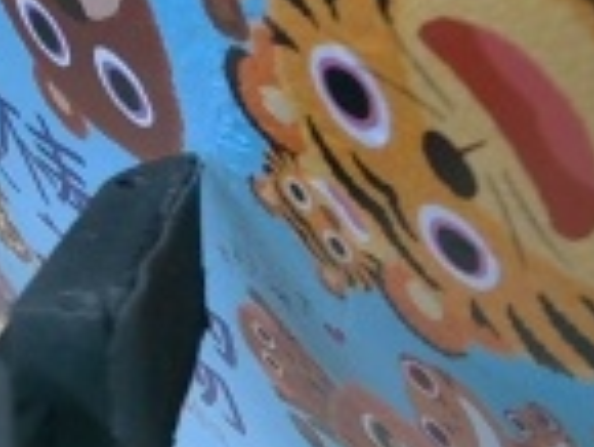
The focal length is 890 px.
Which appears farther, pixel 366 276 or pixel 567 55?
pixel 366 276

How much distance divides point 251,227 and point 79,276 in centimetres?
2.8

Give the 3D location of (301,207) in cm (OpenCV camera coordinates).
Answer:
(0.1, -0.2, 8.7)

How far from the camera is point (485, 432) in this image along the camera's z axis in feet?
0.284

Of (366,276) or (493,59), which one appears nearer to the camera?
(493,59)

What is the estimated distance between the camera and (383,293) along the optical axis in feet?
0.277

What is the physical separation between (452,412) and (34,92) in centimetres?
8.6

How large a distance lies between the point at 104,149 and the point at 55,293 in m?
0.058

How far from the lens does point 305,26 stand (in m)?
0.067

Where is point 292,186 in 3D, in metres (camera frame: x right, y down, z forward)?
(0.000, -0.004, 0.085)

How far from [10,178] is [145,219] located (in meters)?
0.120

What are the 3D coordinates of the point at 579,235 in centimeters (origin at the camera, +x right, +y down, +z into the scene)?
(1.9, 0.1, 5.8)

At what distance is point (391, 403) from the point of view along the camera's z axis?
0.324 ft

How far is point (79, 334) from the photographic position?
0.226 ft

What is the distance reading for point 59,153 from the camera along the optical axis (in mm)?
153

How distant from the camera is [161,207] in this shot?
8.4 cm

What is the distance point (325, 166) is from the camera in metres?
0.078

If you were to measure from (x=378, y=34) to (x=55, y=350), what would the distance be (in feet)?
0.111

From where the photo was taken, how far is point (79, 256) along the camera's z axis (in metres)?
0.078

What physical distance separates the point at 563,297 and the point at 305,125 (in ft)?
0.085
